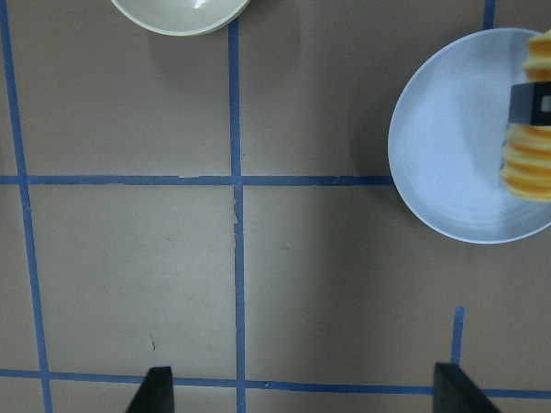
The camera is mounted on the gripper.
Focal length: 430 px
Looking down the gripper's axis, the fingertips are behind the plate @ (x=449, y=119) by 0.281 m.
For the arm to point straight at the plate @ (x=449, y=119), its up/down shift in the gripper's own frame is 0.128 m up.
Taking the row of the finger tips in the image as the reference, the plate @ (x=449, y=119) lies above it.
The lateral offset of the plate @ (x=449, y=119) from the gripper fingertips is 0.167 m right.
